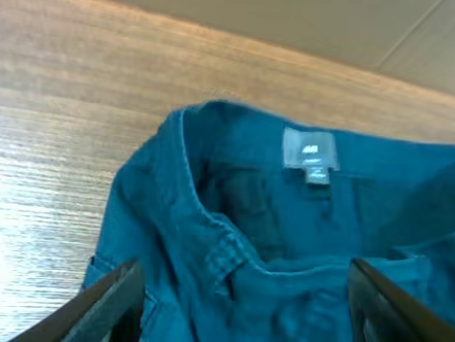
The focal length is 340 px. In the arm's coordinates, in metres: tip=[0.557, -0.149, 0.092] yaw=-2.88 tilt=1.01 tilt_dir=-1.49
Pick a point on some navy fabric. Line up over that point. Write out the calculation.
Navy fabric: pixel (270, 285)
Where the gripper would land: (212, 299)
Gap right in the image ≈ 0.021 m
Gap up in the image ≈ 0.004 m
Image right, in the arm's axes = (cos(yaw), sin(yaw)) = (cos(-2.88), sin(-2.88)) = (-0.966, -0.259)
Image up, in the arm's axes = (-sin(yaw), cos(yaw)) = (0.259, -0.966)
Move = gap right · image right + gap up · image up = 0.021 · (-0.966, -0.259) + 0.004 · (0.259, -0.966) = (-0.019, -0.009) m
Target = tip + move = (0.557, -0.149) + (-0.019, -0.009) = (0.538, -0.158) m
Length of the move = √((-0.019)² + (-0.009)²) = 0.021 m
Already lined up (within 0.02 m)? 0.021 ≥ 0.02, so no
